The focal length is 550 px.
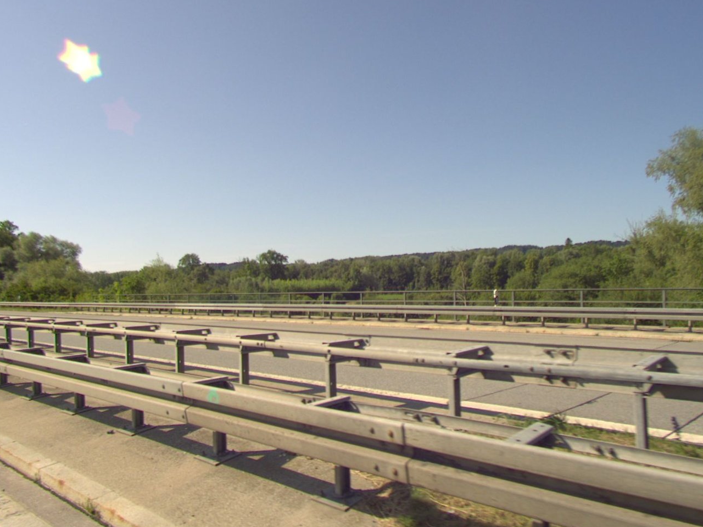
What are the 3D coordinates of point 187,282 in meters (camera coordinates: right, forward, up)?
(-15.46, 51.36, -1.82)

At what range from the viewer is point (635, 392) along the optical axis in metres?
3.34

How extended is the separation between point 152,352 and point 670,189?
111 feet

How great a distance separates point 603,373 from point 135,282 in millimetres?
52885

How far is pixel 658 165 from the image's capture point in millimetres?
36065

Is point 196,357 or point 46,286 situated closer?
point 196,357

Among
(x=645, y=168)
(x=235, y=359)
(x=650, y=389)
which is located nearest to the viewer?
(x=650, y=389)

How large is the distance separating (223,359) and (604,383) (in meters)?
7.46

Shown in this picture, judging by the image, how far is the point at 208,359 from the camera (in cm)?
988

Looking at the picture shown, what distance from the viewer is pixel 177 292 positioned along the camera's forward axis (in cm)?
5133

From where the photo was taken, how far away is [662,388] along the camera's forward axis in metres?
3.58

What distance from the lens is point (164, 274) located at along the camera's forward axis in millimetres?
51502

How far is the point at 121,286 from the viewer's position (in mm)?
52447

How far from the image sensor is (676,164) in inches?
1398

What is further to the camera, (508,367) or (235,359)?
(235,359)

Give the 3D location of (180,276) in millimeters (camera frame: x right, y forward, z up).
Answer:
(-16250, 51961, -1219)

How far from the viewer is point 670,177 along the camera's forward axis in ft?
116

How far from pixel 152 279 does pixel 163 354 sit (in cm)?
4207

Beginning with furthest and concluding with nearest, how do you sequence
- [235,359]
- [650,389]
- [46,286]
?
1. [46,286]
2. [235,359]
3. [650,389]

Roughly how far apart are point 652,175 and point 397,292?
23158 millimetres

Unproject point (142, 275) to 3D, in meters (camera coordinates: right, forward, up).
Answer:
(-19.57, 50.95, -1.19)

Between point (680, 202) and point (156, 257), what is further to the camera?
point (156, 257)

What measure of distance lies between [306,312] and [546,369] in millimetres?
20451
